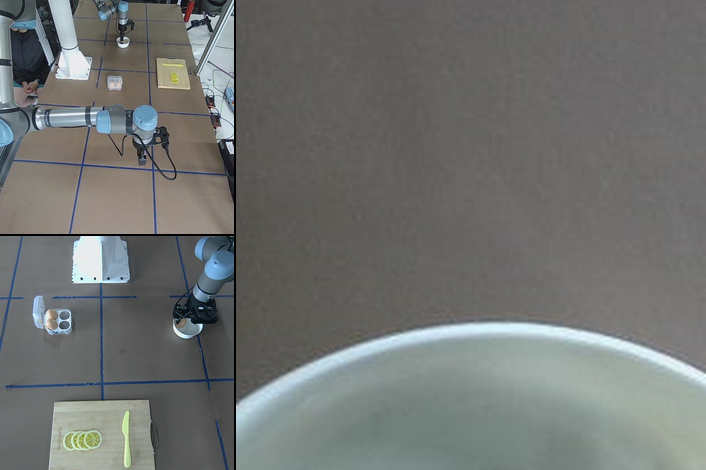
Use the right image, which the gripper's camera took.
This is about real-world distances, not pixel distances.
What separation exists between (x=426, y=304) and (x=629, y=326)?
0.04 metres

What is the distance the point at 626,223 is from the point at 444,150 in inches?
1.36

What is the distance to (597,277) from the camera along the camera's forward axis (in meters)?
0.18

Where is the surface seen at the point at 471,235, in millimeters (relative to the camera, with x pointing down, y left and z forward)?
(0, 0, 182)

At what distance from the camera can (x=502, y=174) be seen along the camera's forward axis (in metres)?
0.18

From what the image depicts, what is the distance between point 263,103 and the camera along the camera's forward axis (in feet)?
0.59

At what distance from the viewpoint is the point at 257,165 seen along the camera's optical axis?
0.592ft

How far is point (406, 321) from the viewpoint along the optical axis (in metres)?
0.18

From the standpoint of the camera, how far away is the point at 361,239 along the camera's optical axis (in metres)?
0.18

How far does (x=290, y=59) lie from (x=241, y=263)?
3.7 cm

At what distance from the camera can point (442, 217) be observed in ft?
0.60

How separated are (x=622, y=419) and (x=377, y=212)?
0.06 metres

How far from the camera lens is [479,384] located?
17.4cm

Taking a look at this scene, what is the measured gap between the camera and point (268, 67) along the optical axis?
7.06 inches

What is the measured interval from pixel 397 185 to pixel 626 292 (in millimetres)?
45

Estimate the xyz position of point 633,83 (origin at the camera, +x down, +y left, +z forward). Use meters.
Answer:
(-0.027, -0.029, 0.182)

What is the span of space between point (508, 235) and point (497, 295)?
11 mm

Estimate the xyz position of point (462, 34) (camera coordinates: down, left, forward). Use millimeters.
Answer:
(-35, 2, 180)
